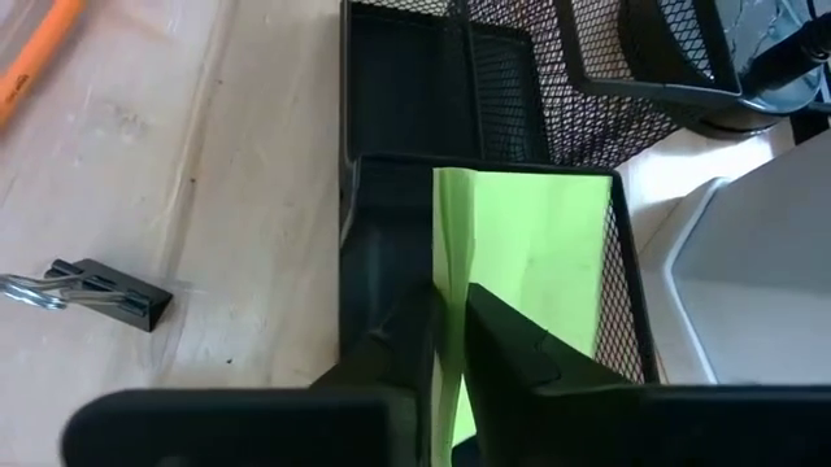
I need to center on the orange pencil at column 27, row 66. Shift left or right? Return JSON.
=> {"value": "left"}
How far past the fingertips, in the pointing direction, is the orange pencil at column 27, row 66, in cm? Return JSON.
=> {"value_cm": 7.6}
